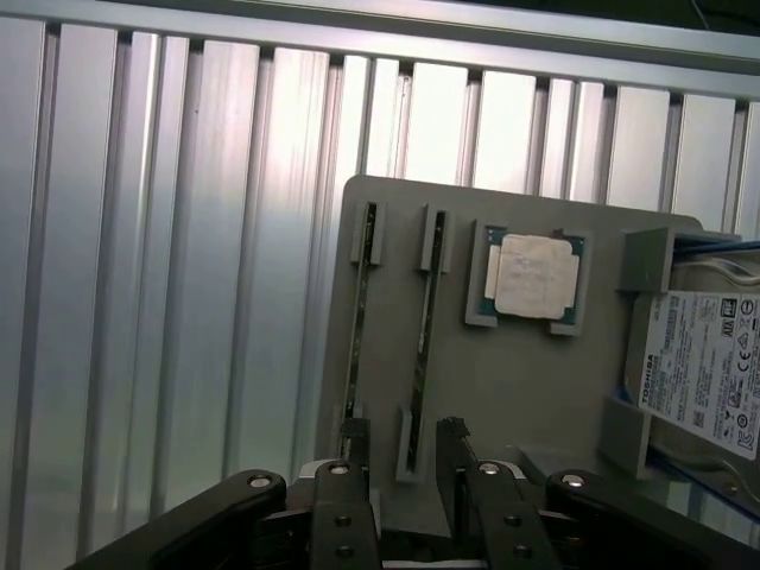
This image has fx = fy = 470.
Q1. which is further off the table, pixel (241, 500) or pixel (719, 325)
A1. Pixel (241, 500)

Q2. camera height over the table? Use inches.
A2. Roughly 10.6 inches

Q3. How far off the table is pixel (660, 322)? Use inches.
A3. Roughly 1.6 inches

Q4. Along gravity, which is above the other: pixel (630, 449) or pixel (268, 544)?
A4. Pixel (268, 544)

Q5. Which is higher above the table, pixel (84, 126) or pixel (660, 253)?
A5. Pixel (660, 253)

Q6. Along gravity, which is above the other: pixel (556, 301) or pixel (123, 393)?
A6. Pixel (556, 301)

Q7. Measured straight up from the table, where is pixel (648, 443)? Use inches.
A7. Roughly 1.8 inches

